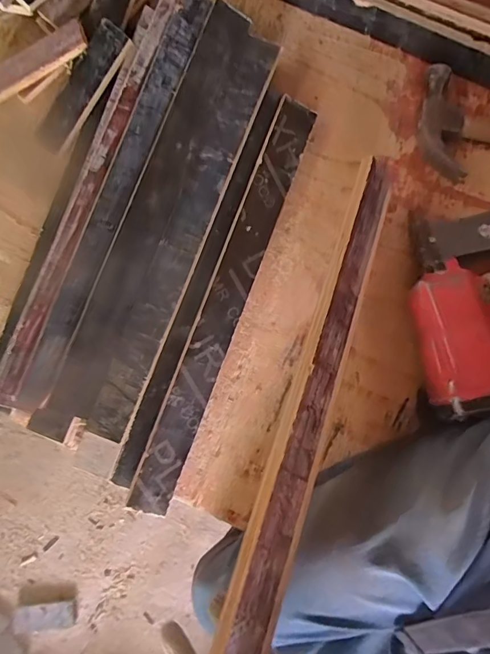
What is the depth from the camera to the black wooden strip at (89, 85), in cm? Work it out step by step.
Edges: (120, 28), (49, 149)
Physical span parallel to the image plane ≈ 16.7 cm
Span in pixels = √((120 − 49)² + (149 − 28)²) = 140 px
Focal length ≈ 430 px
Distance = focal length × physical span ÷ span in pixels = 430 × 16.7 ÷ 140 = 51.3 cm
